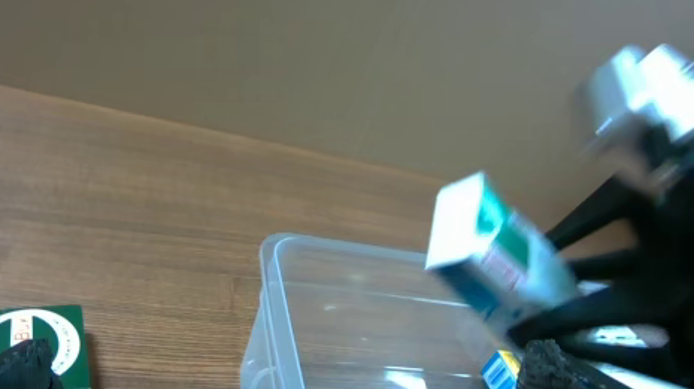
Q1. Does the green-and-white Panadol box at (494, 258) appear somewhere other than right of the photo's centre?
A1. no

Q2. Suppose the picture is shown in a mirror. Does the green-and-white Panadol box at (494, 258) then appear on the left?
A2. yes

